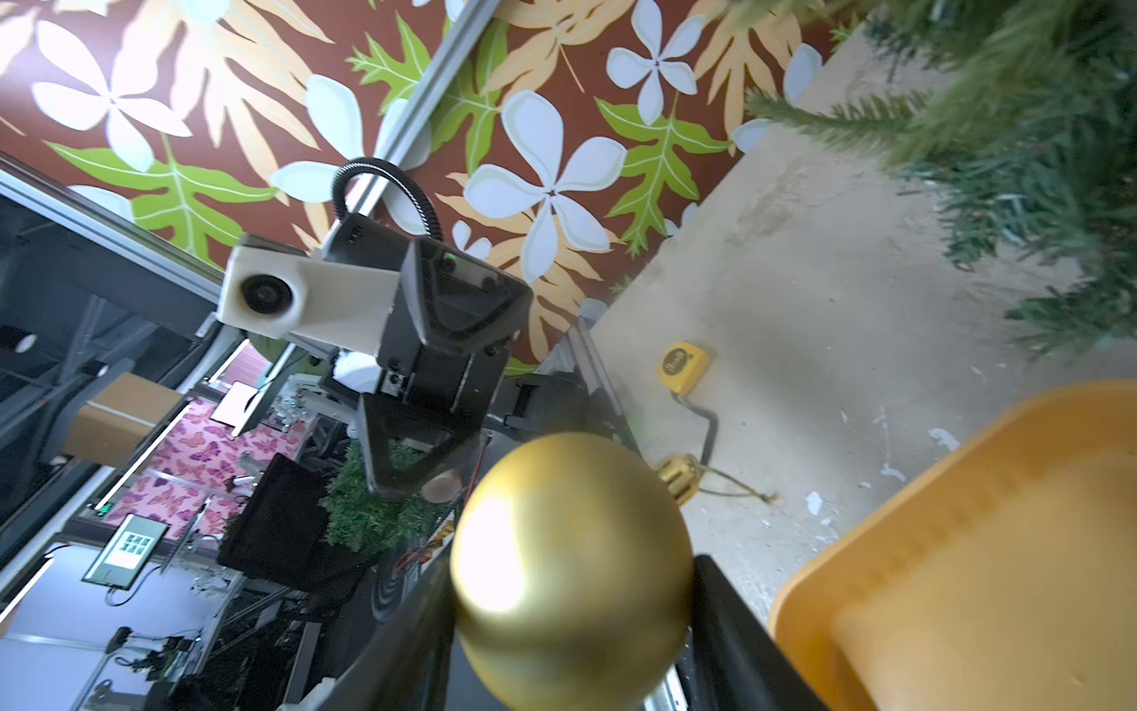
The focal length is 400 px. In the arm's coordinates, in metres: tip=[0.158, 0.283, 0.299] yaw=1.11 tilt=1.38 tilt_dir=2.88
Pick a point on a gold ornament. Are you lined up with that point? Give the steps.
Gold ornament: pixel (570, 561)
Spot straight below the gripper: (568, 582)
Offset right in the picture ≈ 0.016 m
Offset up in the picture ≈ -0.005 m, ignoring height (the point only appears above the landing spot because of the viewpoint)
Picture right, in the arm's axes = (cos(yaw), sin(yaw)) = (cos(1.11), sin(1.11)) = (0.445, 0.896)
Picture up, in the arm's axes = (-sin(yaw), cos(yaw)) = (-0.896, 0.445)
Move = offset right × picture right + offset up × picture up = 0.016 × (0.445, 0.896) + (-0.005) × (-0.896, 0.445) = (0.012, 0.012) m
New position = tip + move = (0.158, 0.283) + (0.012, 0.012) = (0.170, 0.295) m
Distance to move = √(0.012² + 0.012²) = 0.017 m
Lined up (within 0.02 m)? 0.017 < 0.02, so yes
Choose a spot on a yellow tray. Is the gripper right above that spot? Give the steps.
Yellow tray: pixel (969, 603)
Spot straight below the gripper: (568, 582)
Offset right in the picture ≈ 0.050 m
Offset up in the picture ≈ 0.049 m, ignoring height (the point only appears below the landing spot because of the viewpoint)
Picture right, in the arm's axes = (cos(yaw), sin(yaw)) = (cos(1.11), sin(1.11)) = (0.445, 0.896)
Picture up, in the arm's axes = (-sin(yaw), cos(yaw)) = (-0.896, 0.445)
Move = offset right × picture right + offset up × picture up = 0.050 × (0.445, 0.896) + 0.049 × (-0.896, 0.445) = (-0.022, 0.067) m
New position = tip + move = (0.158, 0.283) + (-0.022, 0.067) = (0.136, 0.350) m
Distance to move = √((-0.022)² + 0.067²) = 0.071 m
Lined up (within 0.02 m)? 0.071 ≥ 0.02, so no
